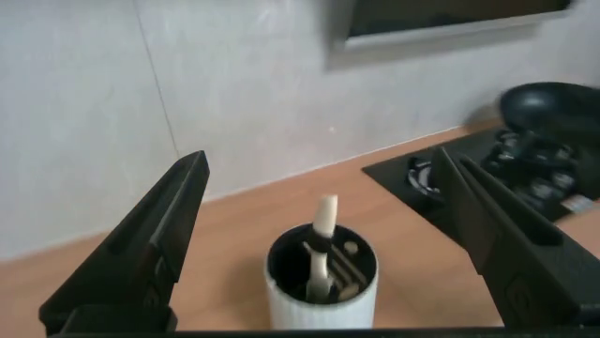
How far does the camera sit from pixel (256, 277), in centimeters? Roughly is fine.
Around 62 centimeters

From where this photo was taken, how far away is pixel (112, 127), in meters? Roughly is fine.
Around 0.69 meters

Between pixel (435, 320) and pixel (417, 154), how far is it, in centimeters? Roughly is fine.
Around 64 centimeters

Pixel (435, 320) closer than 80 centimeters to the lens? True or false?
True

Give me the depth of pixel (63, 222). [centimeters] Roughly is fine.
Around 73 centimeters

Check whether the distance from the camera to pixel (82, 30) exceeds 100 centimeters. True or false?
False

